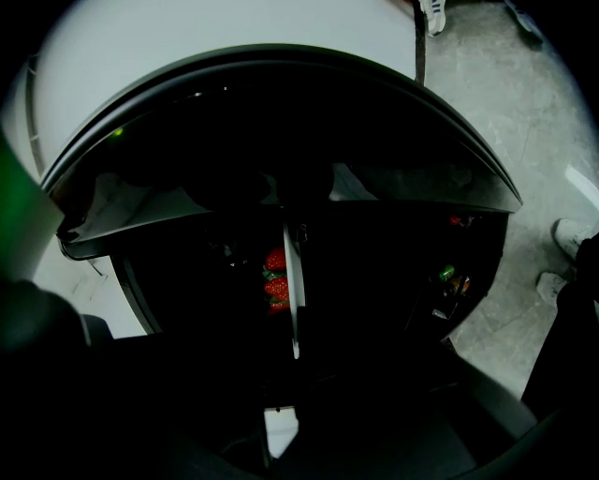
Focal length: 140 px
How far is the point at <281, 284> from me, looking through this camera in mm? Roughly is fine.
In camera coordinates, the point at <281, 284> has a depth of 143 millimeters.
